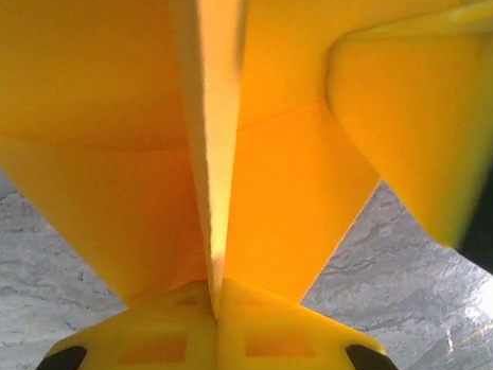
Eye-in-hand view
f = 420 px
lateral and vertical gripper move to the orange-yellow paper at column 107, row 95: Left by 0.9 in, up by 1.7 in.
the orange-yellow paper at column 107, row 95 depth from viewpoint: 3.6 in.
